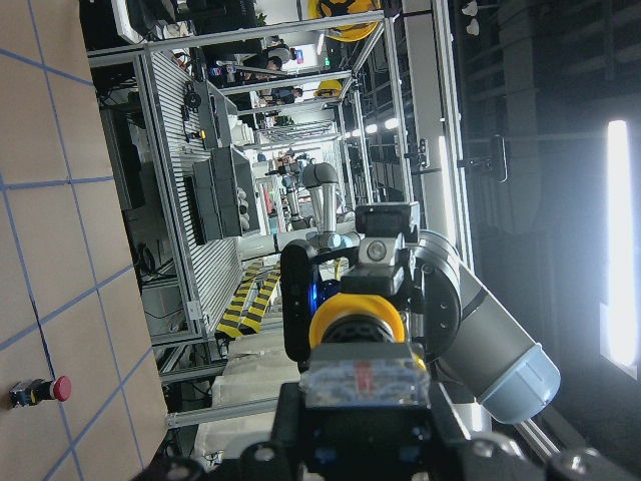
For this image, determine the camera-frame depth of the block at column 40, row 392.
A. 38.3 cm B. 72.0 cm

B

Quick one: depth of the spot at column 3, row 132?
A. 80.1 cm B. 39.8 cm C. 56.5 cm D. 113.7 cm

A

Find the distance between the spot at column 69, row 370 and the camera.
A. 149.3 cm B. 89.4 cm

B

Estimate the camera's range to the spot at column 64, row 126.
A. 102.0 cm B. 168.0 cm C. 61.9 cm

A

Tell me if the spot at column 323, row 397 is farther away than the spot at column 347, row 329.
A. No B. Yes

A

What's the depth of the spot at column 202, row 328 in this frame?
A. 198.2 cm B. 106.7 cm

A

